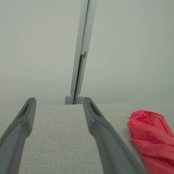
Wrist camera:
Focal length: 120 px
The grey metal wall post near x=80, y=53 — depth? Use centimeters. 66.9
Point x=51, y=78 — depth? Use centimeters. 66.1
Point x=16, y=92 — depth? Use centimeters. 61.7
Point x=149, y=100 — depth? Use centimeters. 100.3
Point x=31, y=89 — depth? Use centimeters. 64.4
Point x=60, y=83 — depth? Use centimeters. 69.5
